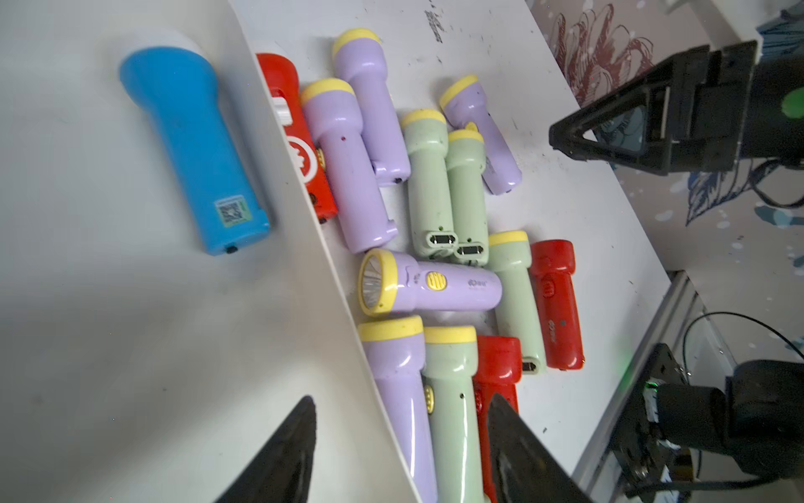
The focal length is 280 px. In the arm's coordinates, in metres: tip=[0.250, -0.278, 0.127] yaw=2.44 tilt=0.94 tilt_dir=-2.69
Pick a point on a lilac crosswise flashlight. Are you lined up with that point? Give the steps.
Lilac crosswise flashlight: at (430, 283)
Where the gripper would land if it went straight down: (319, 384)
Gap right in the picture ≈ 0.064 m
Gap up in the picture ≈ 0.062 m
Picture right, in the arm's axes = (cos(yaw), sin(yaw)) = (cos(2.44), sin(2.44)) = (-0.764, 0.645)
Picture up, in the arm's axes = (-sin(yaw), cos(yaw)) = (-0.645, -0.764)
Move = gap right * picture right + gap up * picture up = 0.064 * (-0.764, 0.645) + 0.062 * (-0.645, -0.764) = (-0.089, -0.006) m
New position = tip + move = (0.250, -0.278) + (-0.089, -0.006) = (0.161, -0.284) m
Distance to move = sqrt((-0.089)^2 + (-0.006)^2) = 0.089 m
Lined up (within 0.02 m)? 0.089 >= 0.02, so no
